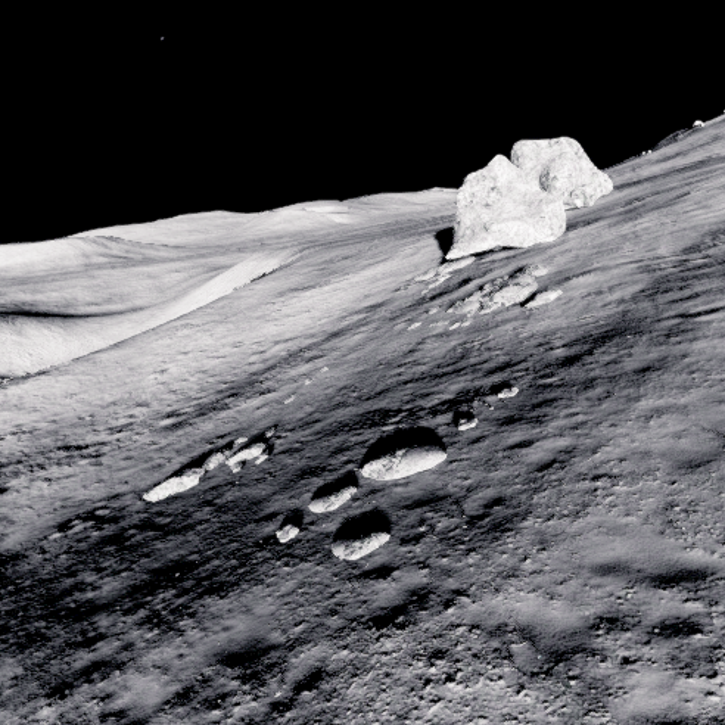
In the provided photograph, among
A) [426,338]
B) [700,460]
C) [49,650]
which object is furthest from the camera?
[426,338]

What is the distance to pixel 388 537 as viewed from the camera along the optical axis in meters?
8.64

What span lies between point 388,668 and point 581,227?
29.5 metres

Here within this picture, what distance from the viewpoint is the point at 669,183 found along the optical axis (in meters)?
34.9

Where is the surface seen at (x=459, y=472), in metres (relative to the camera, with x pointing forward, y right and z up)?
(10.04, 1.98, -2.27)

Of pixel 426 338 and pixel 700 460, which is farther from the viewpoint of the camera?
pixel 426 338

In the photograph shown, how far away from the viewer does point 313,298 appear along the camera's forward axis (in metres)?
41.4

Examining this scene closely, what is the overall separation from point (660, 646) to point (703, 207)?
2625 cm

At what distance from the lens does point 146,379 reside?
36.1m

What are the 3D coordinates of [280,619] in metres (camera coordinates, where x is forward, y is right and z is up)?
(7.69, -1.34, -4.14)

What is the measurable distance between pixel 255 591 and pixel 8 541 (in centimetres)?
1389

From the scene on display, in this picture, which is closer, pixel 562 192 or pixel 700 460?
pixel 700 460

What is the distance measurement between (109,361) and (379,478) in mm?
39176

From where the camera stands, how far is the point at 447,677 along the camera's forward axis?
18.9ft

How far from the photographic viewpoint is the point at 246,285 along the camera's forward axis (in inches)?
2232

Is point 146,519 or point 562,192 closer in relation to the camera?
point 146,519

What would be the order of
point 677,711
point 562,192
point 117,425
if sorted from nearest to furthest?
1. point 677,711
2. point 117,425
3. point 562,192

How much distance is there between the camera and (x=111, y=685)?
7.64 m

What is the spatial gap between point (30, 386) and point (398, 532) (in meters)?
43.0

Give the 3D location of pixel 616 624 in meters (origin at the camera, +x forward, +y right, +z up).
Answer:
(5.75, 2.92, -3.01)

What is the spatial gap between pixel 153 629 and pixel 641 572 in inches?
319

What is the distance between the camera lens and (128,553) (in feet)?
40.4

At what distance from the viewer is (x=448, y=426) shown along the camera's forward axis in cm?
1236
